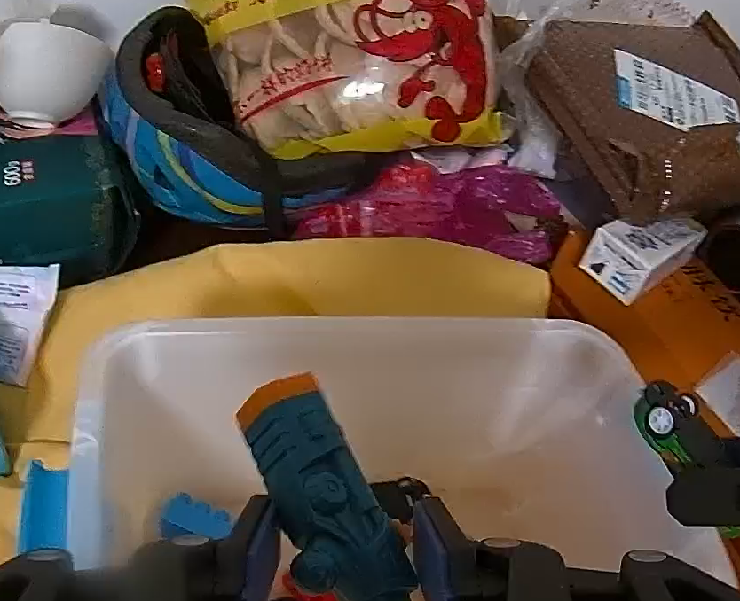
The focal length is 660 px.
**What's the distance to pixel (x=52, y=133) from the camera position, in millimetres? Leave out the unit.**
469

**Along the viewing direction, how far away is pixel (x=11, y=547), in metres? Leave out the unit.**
0.309

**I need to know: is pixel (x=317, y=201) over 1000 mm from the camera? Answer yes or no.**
No.

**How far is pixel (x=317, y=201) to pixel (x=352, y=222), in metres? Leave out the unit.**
0.033

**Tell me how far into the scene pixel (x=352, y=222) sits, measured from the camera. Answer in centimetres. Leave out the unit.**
53.5

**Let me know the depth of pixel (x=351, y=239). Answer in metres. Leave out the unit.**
0.487

